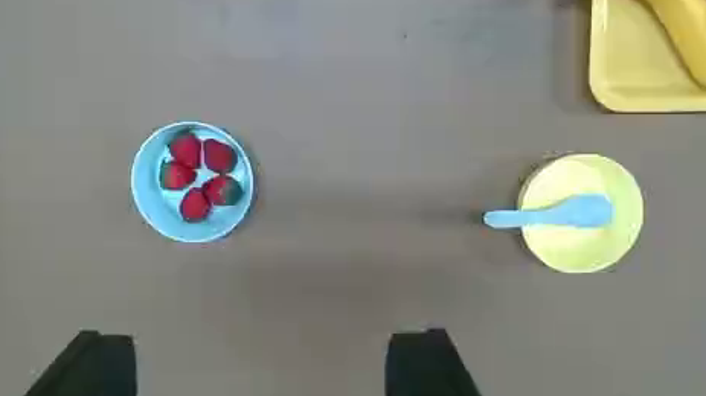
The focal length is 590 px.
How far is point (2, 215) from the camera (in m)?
0.633
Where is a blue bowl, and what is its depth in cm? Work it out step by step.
Location: (157, 204)
Opposite edges: (131, 182), (252, 182)
Size in pixels = 252 - 131 = 121 px
Real size: about 11.9 cm
Distance = focal length * real size / size in pixels = 590 * 11.9 / 121 = 58.0 cm
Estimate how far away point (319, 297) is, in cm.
63.7
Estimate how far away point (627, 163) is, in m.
0.612
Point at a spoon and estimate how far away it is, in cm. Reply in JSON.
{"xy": [584, 210], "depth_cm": 58.7}
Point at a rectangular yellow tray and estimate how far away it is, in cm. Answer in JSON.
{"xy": [639, 75], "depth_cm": 59.5}
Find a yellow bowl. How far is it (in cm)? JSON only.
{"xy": [564, 249], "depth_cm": 58.6}
